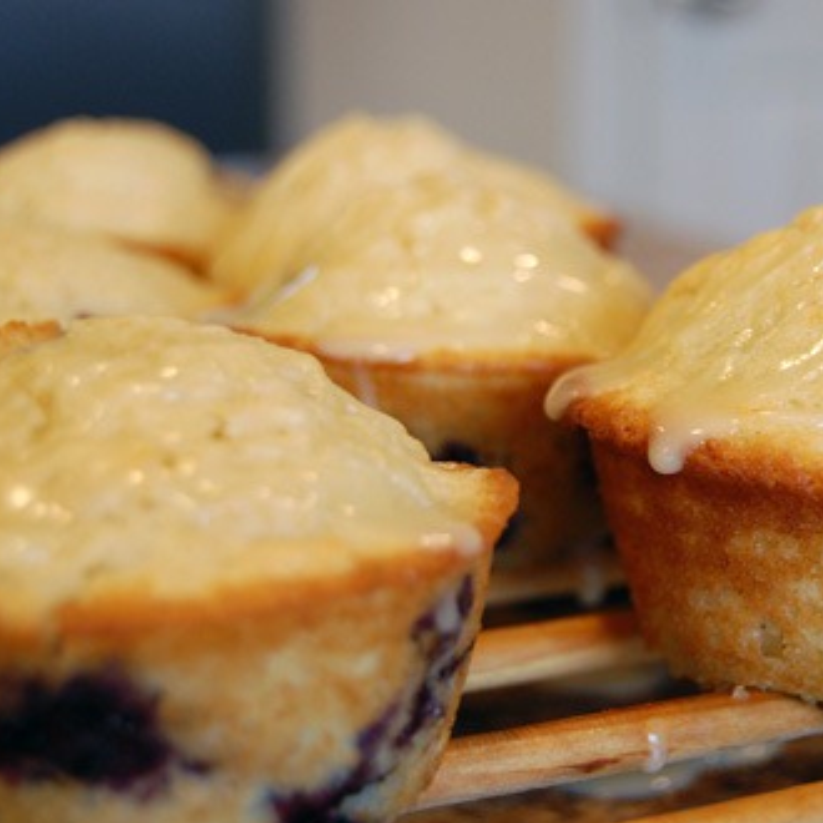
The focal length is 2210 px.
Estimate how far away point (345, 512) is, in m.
0.23
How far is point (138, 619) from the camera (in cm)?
21.6
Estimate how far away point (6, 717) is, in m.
0.22
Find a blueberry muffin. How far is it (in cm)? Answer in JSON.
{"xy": [470, 342], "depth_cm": 30.3}
